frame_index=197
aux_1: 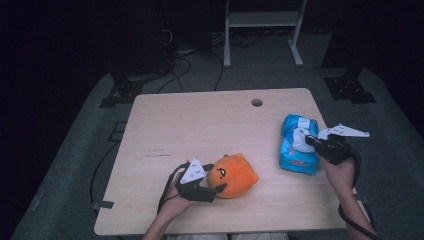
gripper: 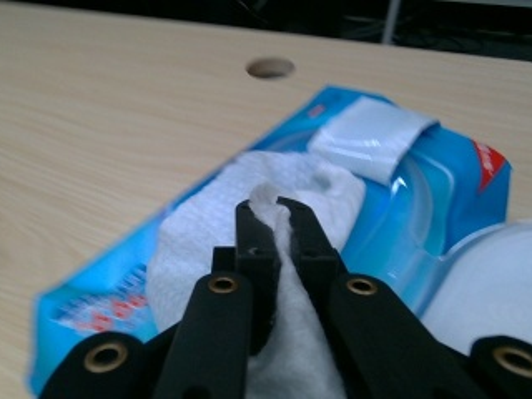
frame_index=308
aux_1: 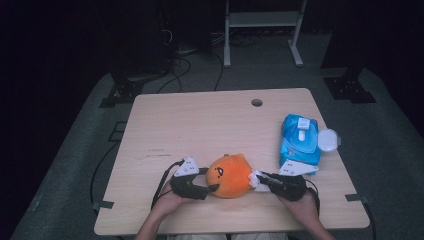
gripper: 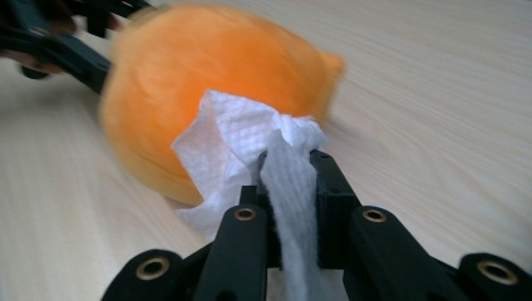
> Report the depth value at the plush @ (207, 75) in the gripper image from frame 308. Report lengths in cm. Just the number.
12.4
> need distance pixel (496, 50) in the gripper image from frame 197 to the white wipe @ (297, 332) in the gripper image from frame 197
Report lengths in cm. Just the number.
221.0
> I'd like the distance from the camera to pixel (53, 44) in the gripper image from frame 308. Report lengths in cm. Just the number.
15.3
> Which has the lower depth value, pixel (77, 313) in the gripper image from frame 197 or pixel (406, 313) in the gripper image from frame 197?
pixel (406, 313) in the gripper image from frame 197
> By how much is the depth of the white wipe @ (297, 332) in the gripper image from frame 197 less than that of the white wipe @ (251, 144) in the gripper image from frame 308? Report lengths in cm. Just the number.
2.3
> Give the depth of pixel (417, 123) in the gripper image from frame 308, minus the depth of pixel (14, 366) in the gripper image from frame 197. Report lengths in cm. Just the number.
4.4
